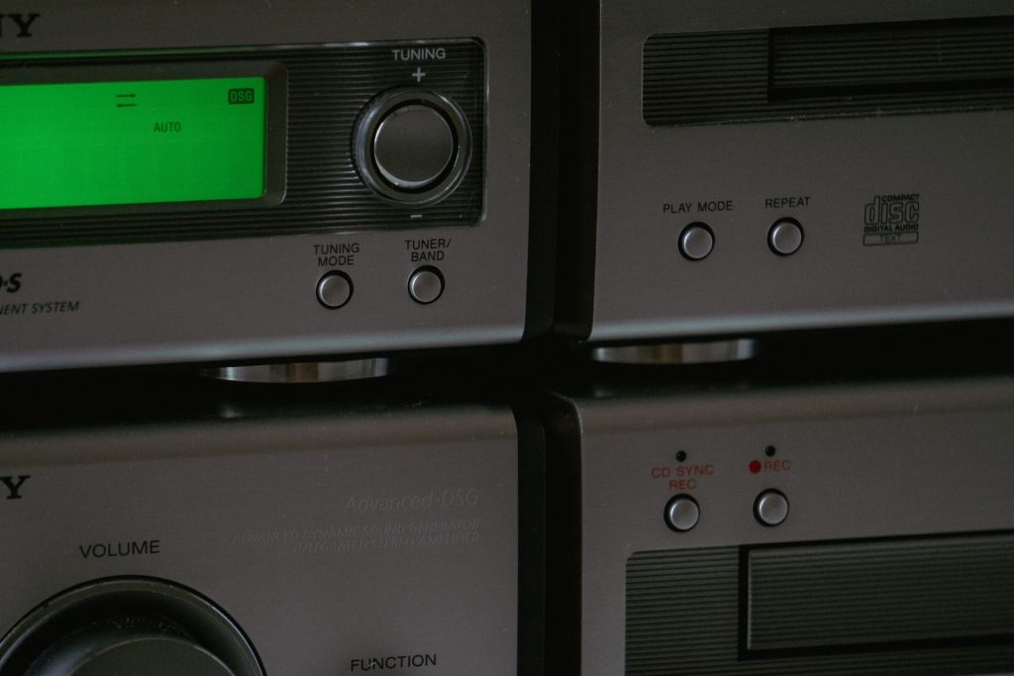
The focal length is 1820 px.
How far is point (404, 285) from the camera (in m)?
0.424
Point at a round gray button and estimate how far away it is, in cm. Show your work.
Pixel: (413, 145)
Endpoints: (395, 186), (431, 108)
Size in pixels = sqrt((431 - 395)^2 + (186 - 108)^2) = 86 px
Physical size: about 2.0 cm
Distance from the camera = focal length * physical size / size in pixels = 1820 * 2.0 / 86 = 42.3 cm
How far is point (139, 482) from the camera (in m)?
0.410
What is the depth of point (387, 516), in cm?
42.4
